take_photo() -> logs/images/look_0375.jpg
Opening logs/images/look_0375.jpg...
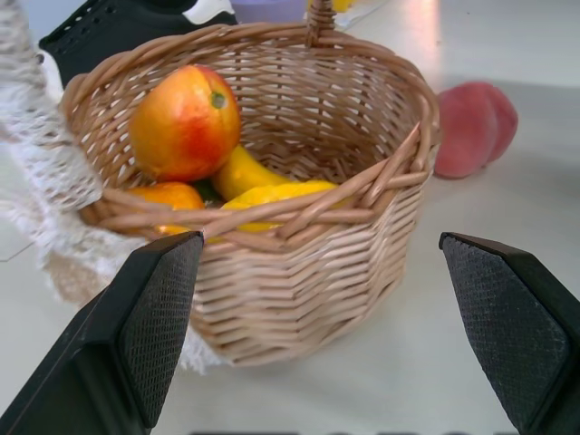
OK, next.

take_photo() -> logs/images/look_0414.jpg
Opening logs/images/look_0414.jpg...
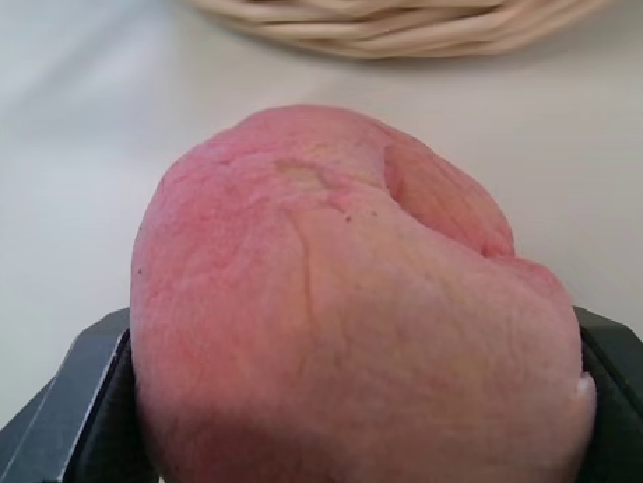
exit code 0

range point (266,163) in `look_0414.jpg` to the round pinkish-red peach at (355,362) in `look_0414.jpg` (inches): 1.1
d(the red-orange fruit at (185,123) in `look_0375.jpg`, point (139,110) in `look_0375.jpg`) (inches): 1.4
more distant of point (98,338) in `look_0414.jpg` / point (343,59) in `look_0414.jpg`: point (343,59) in `look_0414.jpg`
